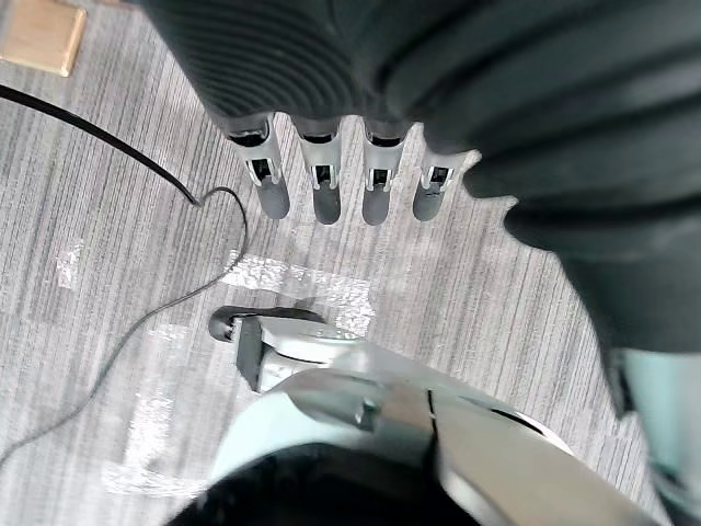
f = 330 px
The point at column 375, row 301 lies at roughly 0.582m from the camera.
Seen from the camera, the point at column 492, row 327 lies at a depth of 0.606m.
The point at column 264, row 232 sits 0.561m from the camera.
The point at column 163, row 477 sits 0.559m from the camera.
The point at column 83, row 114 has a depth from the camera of 0.523m.
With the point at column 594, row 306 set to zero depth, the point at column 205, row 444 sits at 0.482m.
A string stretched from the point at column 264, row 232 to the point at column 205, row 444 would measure 0.374m.
